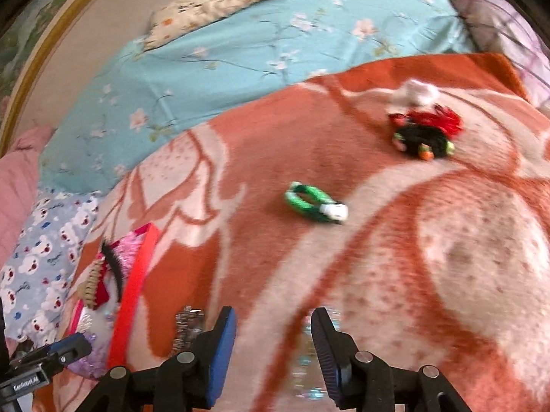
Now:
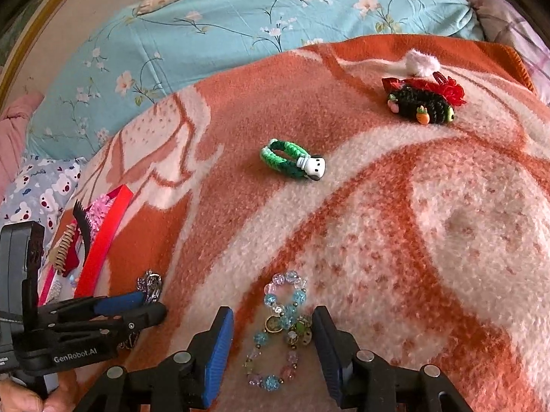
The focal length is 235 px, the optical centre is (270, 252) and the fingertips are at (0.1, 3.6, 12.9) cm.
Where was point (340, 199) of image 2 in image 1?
[361, 241]
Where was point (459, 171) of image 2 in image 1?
[458, 205]
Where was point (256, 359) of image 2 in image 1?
[302, 377]
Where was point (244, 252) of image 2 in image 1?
[282, 291]
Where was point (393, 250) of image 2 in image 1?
[405, 282]
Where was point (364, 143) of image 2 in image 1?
[377, 186]
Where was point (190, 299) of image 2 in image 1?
[237, 332]
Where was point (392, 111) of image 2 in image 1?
[398, 149]
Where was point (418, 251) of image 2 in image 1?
[425, 281]
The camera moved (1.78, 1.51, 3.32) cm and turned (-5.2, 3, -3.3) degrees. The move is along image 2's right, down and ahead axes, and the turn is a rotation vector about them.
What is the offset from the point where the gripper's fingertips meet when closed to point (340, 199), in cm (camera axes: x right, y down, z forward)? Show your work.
In image 1: (361, 241)
Lens distortion: too large to triangulate
Estimated depth ≈ 15.8 cm
Right of the camera ≈ 5.0 cm
Down from the camera ≈ -3.8 cm
From the fingertips = (right, down, depth) - fingertips = (5.0, -3.8, 15.8) - (0.1, 3.6, 12.9) = (4.9, -7.4, 2.9) cm
Between the fingers? no
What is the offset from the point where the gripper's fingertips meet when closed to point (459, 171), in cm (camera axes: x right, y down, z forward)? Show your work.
In image 1: (458, 205)
Lens distortion: too large to triangulate
Estimated depth ≈ 12.5 cm
Right of the camera ≈ 14.2 cm
Down from the camera ≈ -6.1 cm
From the fingertips = (right, down, depth) - fingertips = (14.2, -6.1, 12.5) - (0.1, 3.6, 12.9) = (14.1, -9.7, -0.4) cm
Between the fingers? no
